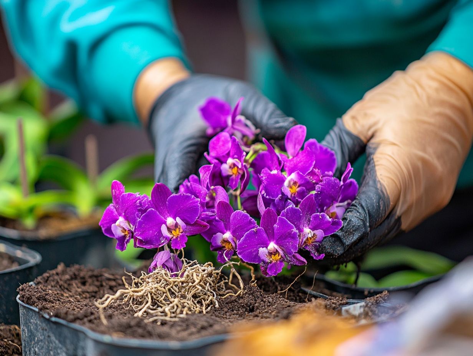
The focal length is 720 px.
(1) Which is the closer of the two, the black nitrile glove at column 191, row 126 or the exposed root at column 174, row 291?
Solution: The exposed root
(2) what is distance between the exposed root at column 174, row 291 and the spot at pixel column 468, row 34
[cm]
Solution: Roughly 39.2 cm
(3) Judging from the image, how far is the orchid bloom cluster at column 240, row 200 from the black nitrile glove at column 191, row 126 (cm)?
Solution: Roughly 12.7 cm
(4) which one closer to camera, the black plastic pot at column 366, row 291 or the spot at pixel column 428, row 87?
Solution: The black plastic pot at column 366, row 291
